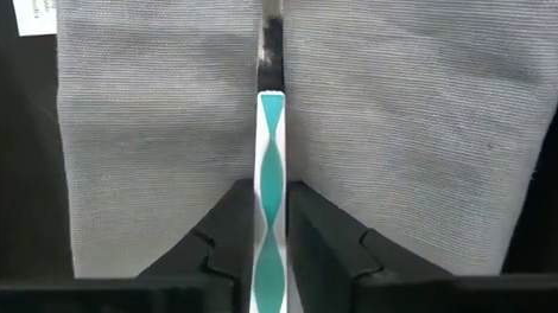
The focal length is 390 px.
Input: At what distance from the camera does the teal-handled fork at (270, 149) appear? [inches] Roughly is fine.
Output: 4
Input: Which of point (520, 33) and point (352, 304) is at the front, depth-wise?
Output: point (352, 304)
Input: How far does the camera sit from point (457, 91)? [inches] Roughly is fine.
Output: 4
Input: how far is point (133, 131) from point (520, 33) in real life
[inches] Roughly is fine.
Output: 4
